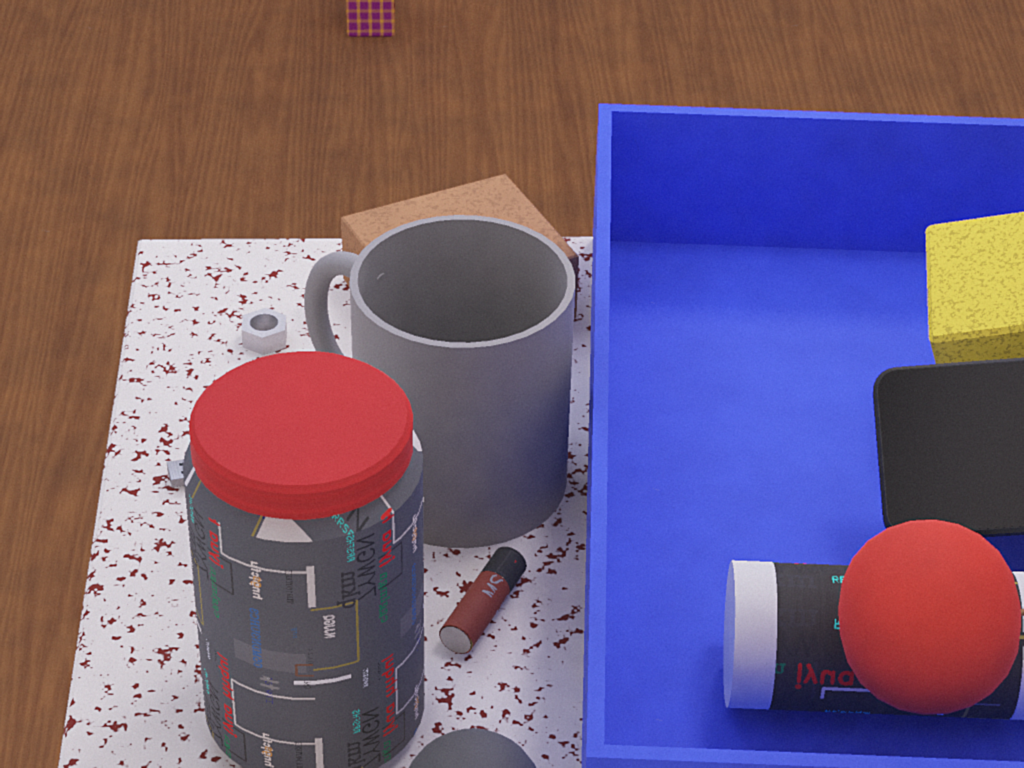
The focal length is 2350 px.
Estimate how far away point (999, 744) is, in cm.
86.4
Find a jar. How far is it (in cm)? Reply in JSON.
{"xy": [307, 562], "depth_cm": 77.2}
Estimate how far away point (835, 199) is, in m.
1.09
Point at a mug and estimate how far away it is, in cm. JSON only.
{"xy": [474, 389], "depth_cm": 89.6}
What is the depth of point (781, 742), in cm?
86.3
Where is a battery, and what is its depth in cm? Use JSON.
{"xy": [482, 600], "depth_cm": 90.3}
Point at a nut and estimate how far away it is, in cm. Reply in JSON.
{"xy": [264, 331], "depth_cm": 104.0}
